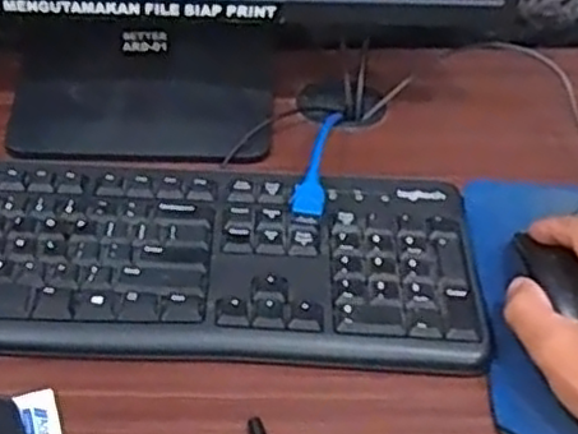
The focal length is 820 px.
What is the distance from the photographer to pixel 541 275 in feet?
1.533

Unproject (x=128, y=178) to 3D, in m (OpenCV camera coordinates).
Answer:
(-0.106, -0.024, 0.524)

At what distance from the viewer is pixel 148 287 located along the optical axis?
0.451 metres

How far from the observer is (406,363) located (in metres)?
0.442

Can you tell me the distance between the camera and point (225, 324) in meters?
0.441

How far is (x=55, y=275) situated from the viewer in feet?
1.483

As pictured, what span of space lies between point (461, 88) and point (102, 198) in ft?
0.940

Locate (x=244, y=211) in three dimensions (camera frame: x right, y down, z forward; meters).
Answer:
(-0.030, -0.002, 0.505)

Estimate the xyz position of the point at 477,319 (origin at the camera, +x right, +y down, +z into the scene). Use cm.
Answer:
(9.8, 5.7, 45.7)

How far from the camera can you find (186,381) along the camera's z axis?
42.5 centimetres

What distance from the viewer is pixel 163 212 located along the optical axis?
500 millimetres

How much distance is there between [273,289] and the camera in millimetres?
459

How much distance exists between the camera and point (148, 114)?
1.958ft
